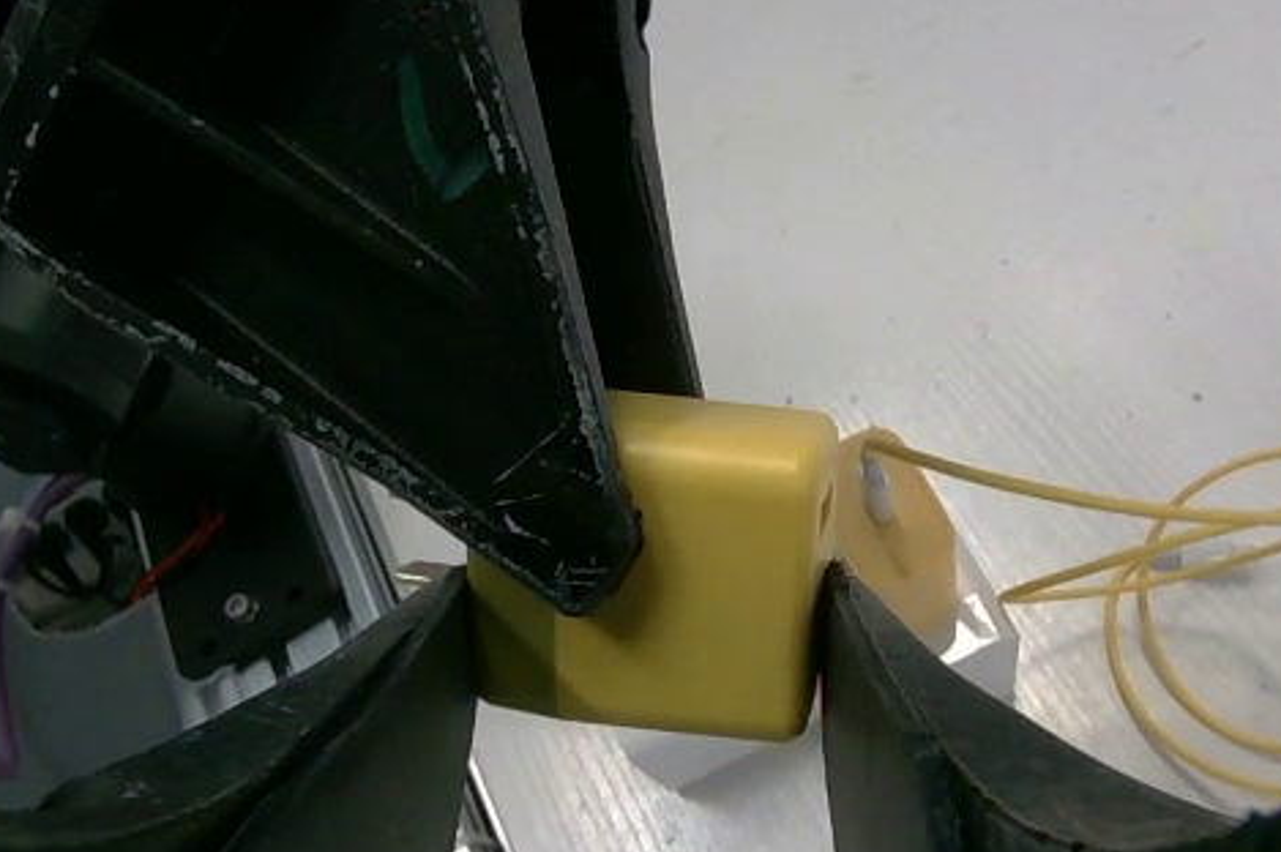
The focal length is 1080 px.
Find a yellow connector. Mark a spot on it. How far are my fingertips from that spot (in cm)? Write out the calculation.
Where the fingertips would meet: pixel (646, 597), depth ≈ 14.9 cm
Yellow connector: pixel (697, 648), depth ≈ 13.2 cm
Ahead = object depth - fingertip depth = 13.2 - 14.9 = -1.7 cm
Right of the fingertips ≈ 0.7 cm
Down from the fingertips ≈ 0.4 cm
Total distance = sqrt(ahead^2 + right^2 + down^2) = sqrt((-1.7)^2 + 0.7^2 + 0.4^2) = 1.9 cm
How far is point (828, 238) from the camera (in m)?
0.438
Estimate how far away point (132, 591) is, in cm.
44.5
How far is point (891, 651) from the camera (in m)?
0.111
